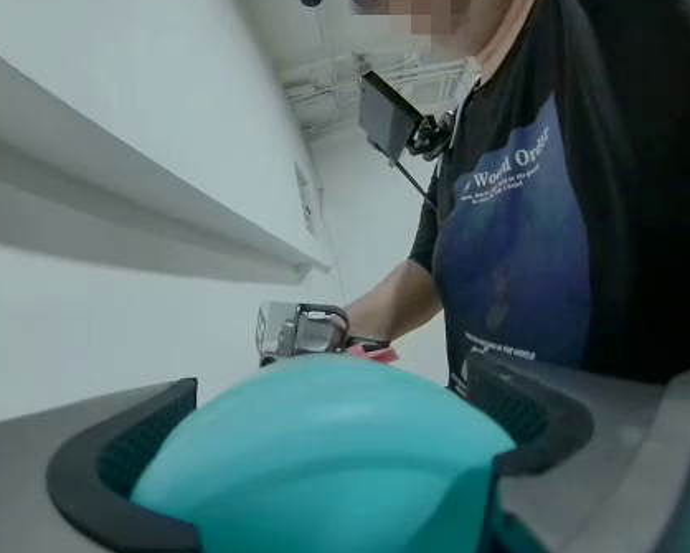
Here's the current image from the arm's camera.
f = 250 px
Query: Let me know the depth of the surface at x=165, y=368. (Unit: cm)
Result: Looks like 49.5 centimetres.
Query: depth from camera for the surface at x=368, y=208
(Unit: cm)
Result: Close to 250.4 centimetres.
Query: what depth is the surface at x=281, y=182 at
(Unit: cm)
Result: Somewhere near 156.7 centimetres.
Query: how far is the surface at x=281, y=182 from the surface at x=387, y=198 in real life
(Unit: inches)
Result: They're about 50.7 inches apart.
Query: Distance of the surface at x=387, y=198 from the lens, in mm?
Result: 2496 millimetres, roughly.
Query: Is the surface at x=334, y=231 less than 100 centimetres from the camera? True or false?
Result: false
